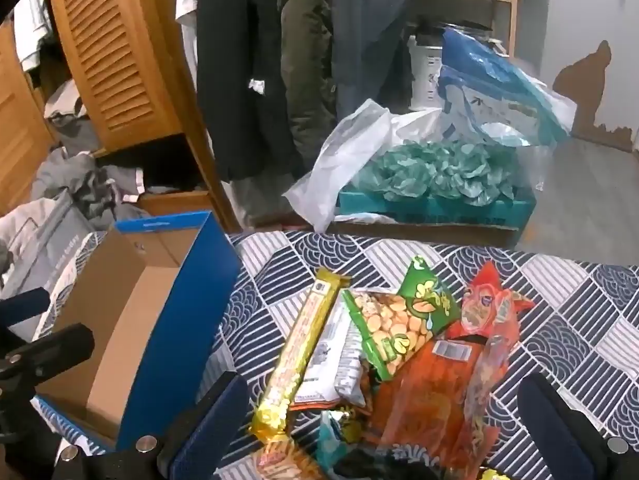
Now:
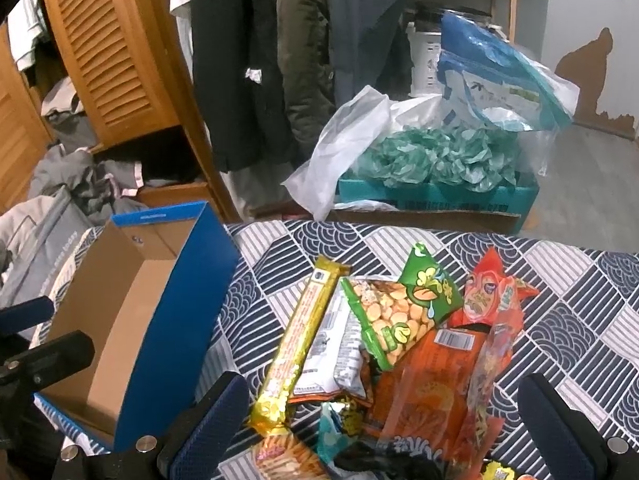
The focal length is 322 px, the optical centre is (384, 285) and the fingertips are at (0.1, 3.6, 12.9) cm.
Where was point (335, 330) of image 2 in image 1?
[335, 340]
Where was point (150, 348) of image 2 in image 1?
[153, 354]
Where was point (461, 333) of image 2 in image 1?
[459, 345]
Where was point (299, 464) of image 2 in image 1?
[299, 470]
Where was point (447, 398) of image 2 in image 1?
[444, 407]
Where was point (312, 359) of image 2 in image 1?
[313, 369]
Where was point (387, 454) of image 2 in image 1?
[386, 461]
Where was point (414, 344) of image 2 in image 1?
[413, 355]
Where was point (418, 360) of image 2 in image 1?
[416, 371]
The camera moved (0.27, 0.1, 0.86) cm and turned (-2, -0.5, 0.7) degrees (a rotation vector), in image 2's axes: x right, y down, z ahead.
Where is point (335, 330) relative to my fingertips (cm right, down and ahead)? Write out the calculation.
Same point in image 1: (335, 340)
Lens distortion: small
Without the rotation = (335, 340) rotated by (2, 0.5, -0.7) degrees = (339, 329)
Disparity in x = 339 - 335 = 4 px, too small to triangulate
Depth ≈ 28.9 cm
Right of the camera = (x - centre x) · depth / focal length = (335 - 384) · 28.9 / 322 = -4.4 cm
Down from the camera = (y - centre y) · depth / focal length = (330 - 285) · 28.9 / 322 = 4.0 cm
From the fingertips = (right, down, depth) - fingertips = (-4.4, 4.0, 28.9) - (0.1, 3.6, 12.9) = (-4.5, 0.4, 16.0) cm
Is that point where the fingertips would close? no
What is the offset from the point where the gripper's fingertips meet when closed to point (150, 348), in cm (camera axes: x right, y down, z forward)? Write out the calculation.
Same point in image 1: (153, 354)
Lens distortion: too large to triangulate
Depth ≈ 24.5 cm
Right of the camera ≈ -22.4 cm
Down from the camera ≈ 6.0 cm
From the fingertips = (right, down, depth) - fingertips = (-22.4, 6.0, 24.5) - (0.1, 3.6, 12.9) = (-22.5, 2.4, 11.6) cm
Is that point where the fingertips would close? no
